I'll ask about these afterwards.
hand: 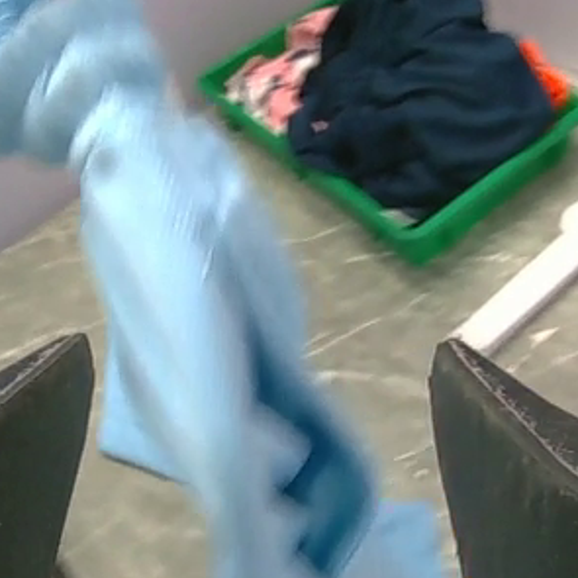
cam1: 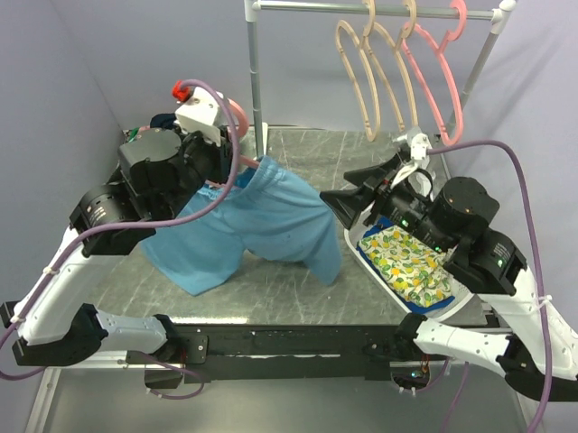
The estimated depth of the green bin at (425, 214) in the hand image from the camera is 74.4 centimetres.
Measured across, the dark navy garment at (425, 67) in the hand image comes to 22.2 centimetres.
